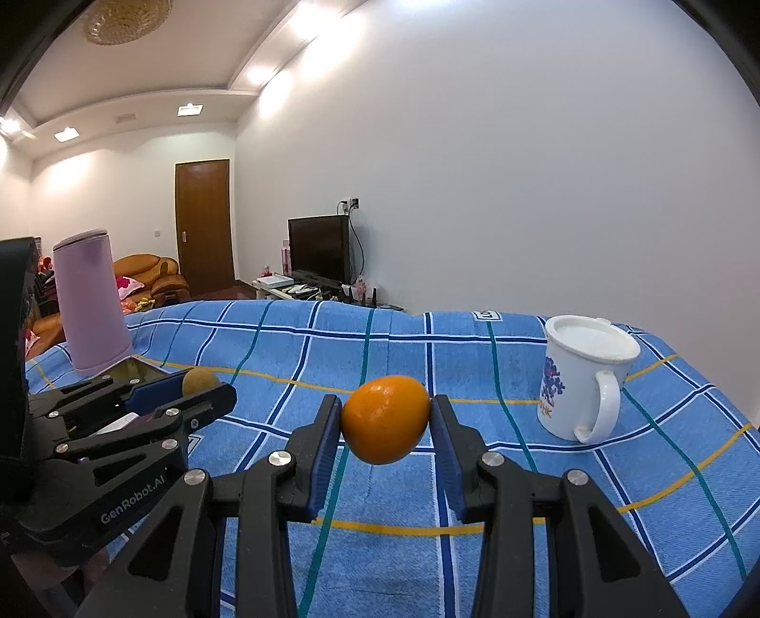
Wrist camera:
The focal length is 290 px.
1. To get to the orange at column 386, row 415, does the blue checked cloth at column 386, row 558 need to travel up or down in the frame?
Up
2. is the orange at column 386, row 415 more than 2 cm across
Yes
